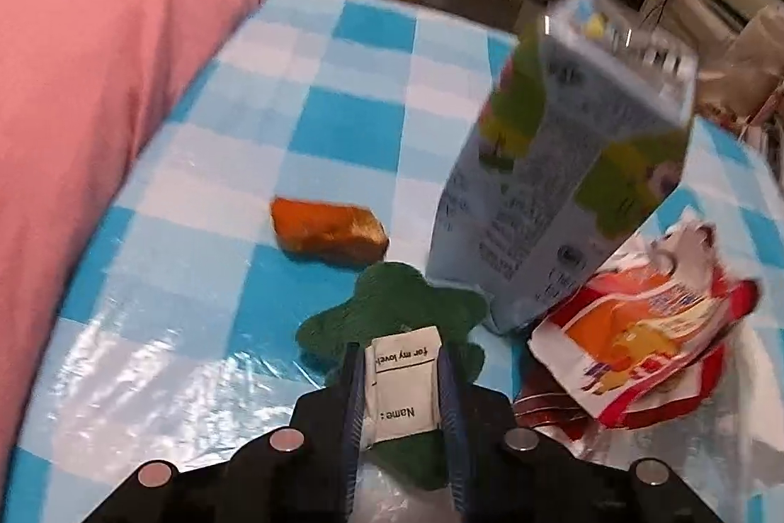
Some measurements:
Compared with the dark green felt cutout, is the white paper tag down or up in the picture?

down

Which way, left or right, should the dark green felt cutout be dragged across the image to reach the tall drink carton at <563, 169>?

right

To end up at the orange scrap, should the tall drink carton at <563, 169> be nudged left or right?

left

